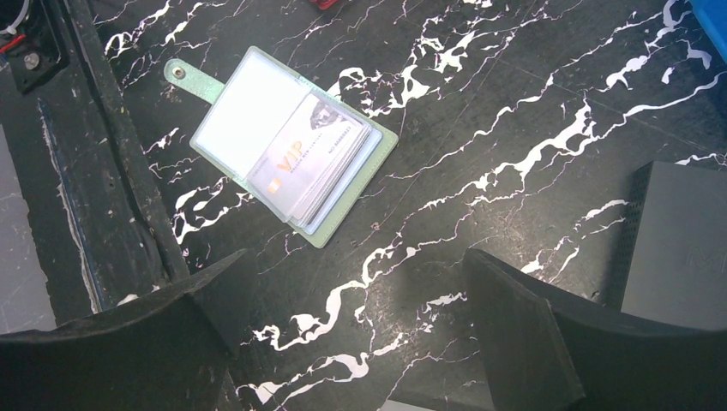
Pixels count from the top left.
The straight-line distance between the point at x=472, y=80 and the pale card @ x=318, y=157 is 12.7 centimetres.
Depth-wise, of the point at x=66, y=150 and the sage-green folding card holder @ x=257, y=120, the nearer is the sage-green folding card holder @ x=257, y=120.
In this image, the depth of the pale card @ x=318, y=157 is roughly 28.1 centimetres.
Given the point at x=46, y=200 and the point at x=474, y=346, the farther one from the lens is the point at x=46, y=200.
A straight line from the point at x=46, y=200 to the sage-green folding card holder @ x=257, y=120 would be 26.4 centimetres long.
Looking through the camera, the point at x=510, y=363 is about 10.1 centimetres away.
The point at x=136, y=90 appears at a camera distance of 36.7 centimetres.
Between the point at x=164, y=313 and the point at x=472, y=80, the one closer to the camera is the point at x=164, y=313.
